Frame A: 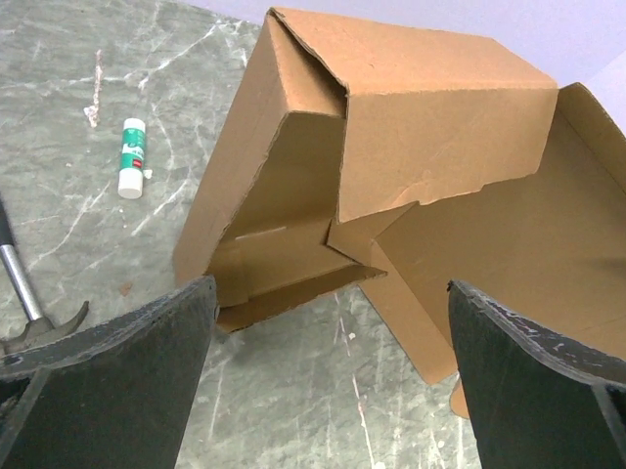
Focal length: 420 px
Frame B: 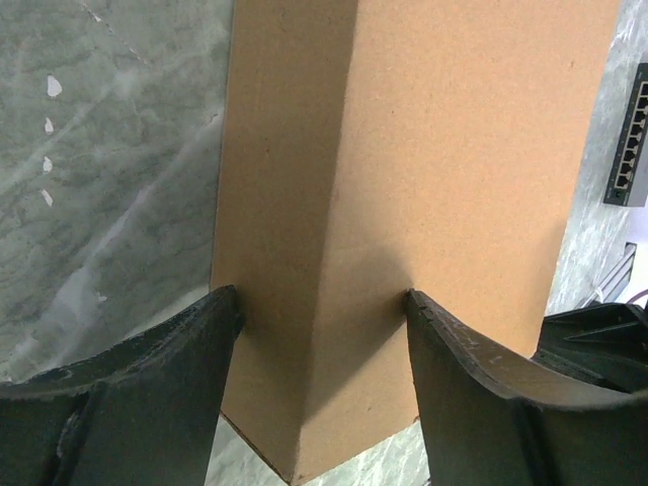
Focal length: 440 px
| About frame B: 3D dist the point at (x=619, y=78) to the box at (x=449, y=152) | 419 millimeters. |
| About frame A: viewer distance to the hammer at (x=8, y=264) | 330 millimeters. |
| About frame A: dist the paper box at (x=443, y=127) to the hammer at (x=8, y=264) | 325 millimeters. |
